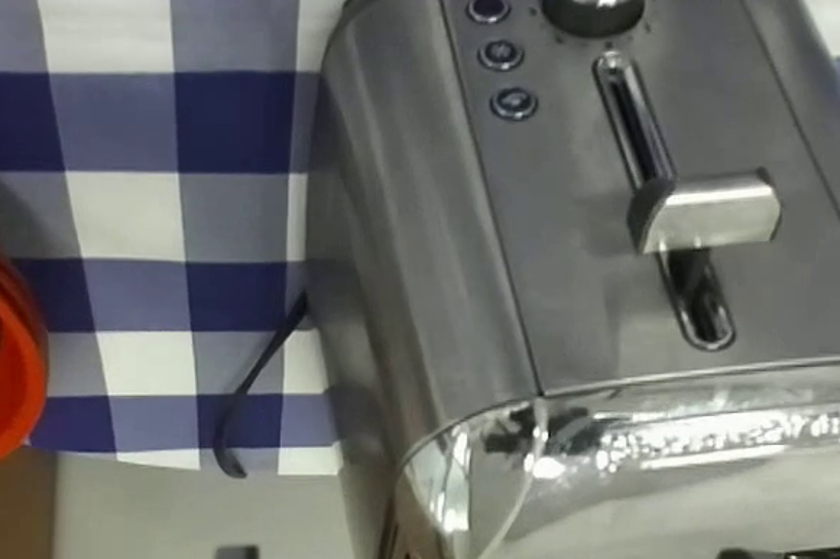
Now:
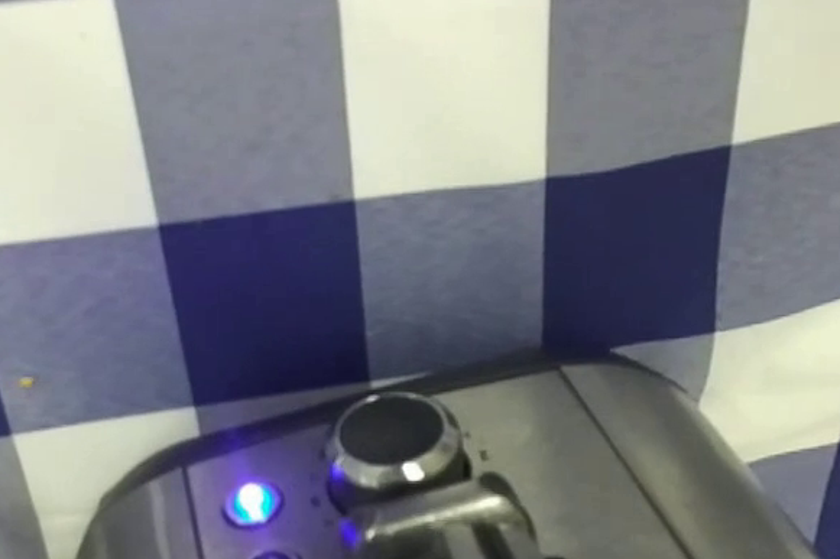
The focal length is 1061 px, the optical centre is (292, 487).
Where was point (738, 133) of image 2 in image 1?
out of view
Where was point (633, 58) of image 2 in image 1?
out of view
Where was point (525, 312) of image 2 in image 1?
out of view
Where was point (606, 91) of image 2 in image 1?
out of view
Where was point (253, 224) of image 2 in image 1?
out of view
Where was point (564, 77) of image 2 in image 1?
out of view
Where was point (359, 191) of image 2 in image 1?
out of view
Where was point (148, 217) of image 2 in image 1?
out of view
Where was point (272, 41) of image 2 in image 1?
out of view
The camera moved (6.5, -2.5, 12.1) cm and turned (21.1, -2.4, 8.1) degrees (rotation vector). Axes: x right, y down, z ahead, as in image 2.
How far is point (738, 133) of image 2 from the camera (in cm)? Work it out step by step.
Same point in image 1: out of view, so can't triangulate
Estimated depth ≈ 22.3 cm
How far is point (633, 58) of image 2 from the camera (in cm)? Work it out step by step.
Same point in image 1: out of view, so can't triangulate
Estimated depth ≈ 21.1 cm
